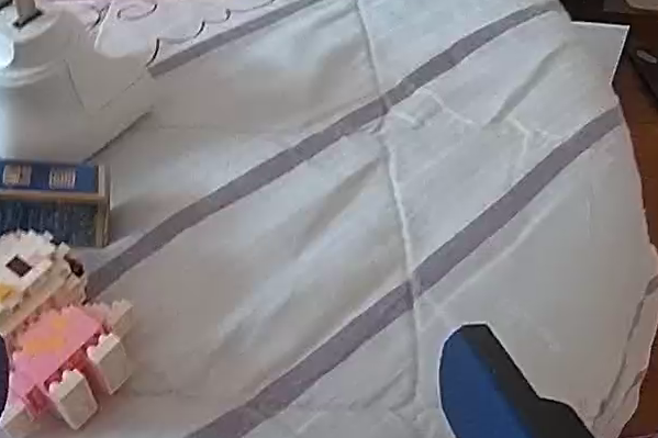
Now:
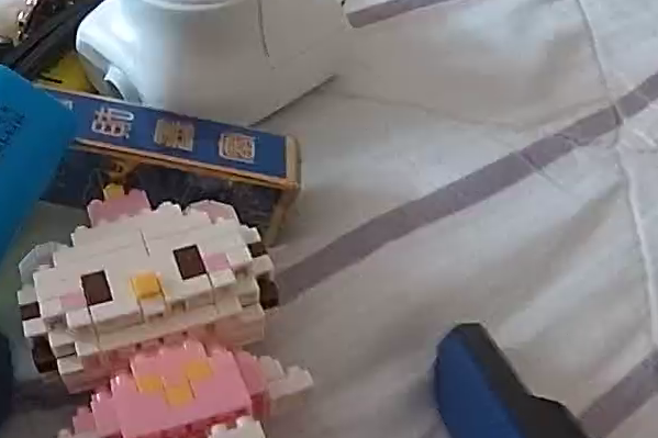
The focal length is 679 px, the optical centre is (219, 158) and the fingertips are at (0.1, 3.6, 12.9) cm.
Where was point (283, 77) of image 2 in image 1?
[101, 122]
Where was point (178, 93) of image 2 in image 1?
[22, 146]
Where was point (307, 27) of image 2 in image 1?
[111, 84]
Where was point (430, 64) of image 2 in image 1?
[224, 91]
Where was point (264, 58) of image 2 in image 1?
[81, 111]
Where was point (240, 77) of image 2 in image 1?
[66, 128]
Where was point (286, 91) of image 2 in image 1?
[107, 131]
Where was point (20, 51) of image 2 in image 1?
out of view
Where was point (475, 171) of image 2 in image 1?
[252, 169]
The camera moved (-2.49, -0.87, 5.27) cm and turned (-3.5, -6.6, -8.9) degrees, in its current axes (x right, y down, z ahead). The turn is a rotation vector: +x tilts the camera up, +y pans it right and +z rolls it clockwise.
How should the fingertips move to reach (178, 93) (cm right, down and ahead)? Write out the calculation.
Match in image 1: (22, 146)
Lens distortion: too large to triangulate
Depth ≈ 14.6 cm
Right of the camera = (x - centre x) * depth / focal length = (178 - 219) * 14.6 / 679 = -0.9 cm
Down from the camera = (y - centre y) * depth / focal length = (93 - 158) * 14.6 / 679 = -1.4 cm
From the fingertips = (right, down, depth) - fingertips = (-0.9, -1.4, 14.6) - (0.1, 3.6, 12.9) = (-1.0, -5.0, 1.7) cm
Would the fingertips close on that exact spot? no
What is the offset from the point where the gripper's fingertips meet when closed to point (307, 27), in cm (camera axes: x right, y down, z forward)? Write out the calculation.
Match in image 1: (111, 84)
Lens distortion: small
Without the rotation = (111, 84) rotated by (3.5, 6.6, 8.9) degrees = (205, 33)
Disparity in x = 205 - 307 = -102 px
Pixels from centre = 205 - 219 = -14 px
Depth = (focal length * move right - pixels from centre * move ahead) / disparity = (679 * (-2.49) - (-14) * 5.27) / (-102) = (-1690.71 - (-73.78)) / (-102) = -1616.93 / (-102) = 15.9 cm
Right of the camera = (x - centre x) * depth / focal length = (307 - 219) * 15.9 / 679 = 2.1 cm
Down from the camera = (y - centre y) * depth / focal length = (27 - 158) * 15.9 / 679 = -3.1 cm
From the fingertips = (right, down, depth) - fingertips = (2.1, -3.1, 15.9) - (0.1, 3.6, 12.9) = (2.0, -6.7, 3.0) cm
Would the fingertips close on that exact spot? no
